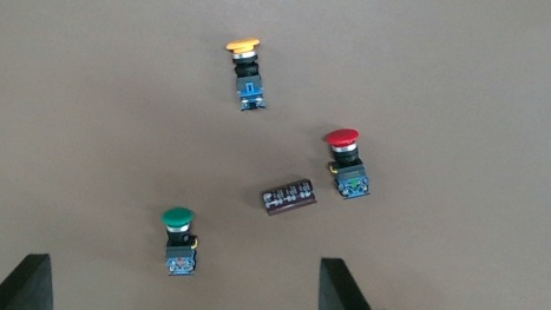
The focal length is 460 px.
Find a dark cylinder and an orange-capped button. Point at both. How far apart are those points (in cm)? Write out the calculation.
Dark cylinder: pixel (287, 197), depth ≈ 54.9 cm
Orange-capped button: pixel (244, 76), depth ≈ 52.8 cm
Offset in the image plane ≈ 15.4 cm
Depth offset = 54.9 - 52.8 = 2.1 cm
Distance = √(offset in the image plane² + depth offset²) = √(15.4² + 2.1²) = 15.5 cm
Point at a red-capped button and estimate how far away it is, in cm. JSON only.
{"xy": [347, 164], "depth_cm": 54.3}
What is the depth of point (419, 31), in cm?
53.6
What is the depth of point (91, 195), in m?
0.590
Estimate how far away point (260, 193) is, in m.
0.577
